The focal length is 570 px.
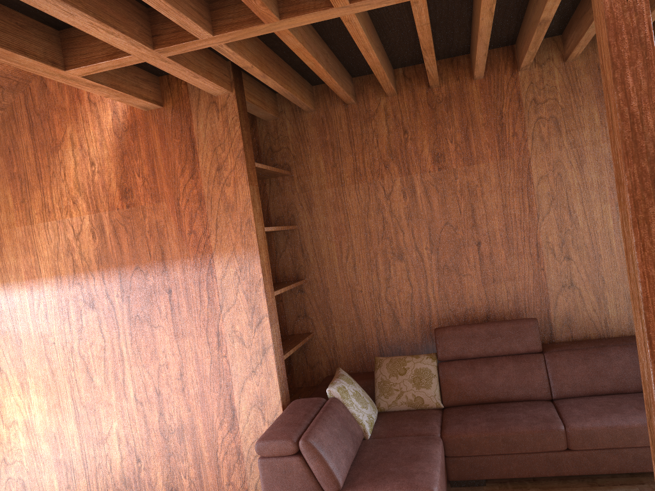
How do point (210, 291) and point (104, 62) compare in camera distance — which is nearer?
point (104, 62)

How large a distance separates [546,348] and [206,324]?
2.05m

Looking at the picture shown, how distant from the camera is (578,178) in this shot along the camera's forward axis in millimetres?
3552

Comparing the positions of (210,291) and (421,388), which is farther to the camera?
(421,388)

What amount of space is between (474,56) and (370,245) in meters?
1.36

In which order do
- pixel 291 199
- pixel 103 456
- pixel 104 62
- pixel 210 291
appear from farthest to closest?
pixel 291 199
pixel 103 456
pixel 210 291
pixel 104 62

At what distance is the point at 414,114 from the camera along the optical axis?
374 cm

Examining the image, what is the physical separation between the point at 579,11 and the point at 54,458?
400cm

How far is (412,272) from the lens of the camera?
150 inches

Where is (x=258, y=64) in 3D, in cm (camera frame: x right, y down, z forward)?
(-38, -91, 278)

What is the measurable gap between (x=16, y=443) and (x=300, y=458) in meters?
2.11

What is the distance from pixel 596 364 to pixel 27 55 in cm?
324

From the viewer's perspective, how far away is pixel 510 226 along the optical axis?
366cm

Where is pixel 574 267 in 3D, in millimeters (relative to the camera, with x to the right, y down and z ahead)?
(1505, 119, 3586)

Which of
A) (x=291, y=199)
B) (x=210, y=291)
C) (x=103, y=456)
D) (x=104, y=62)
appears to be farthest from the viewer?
(x=291, y=199)

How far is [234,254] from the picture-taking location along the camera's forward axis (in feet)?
10.4

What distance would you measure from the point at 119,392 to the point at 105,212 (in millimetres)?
1074

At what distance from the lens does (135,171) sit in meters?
3.27

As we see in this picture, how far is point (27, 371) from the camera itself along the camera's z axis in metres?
3.50

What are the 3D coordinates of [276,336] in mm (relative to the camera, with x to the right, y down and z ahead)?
(-342, 500, 3225)

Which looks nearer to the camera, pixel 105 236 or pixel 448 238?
pixel 105 236

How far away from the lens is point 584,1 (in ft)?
9.52

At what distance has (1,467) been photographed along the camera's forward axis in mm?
3585
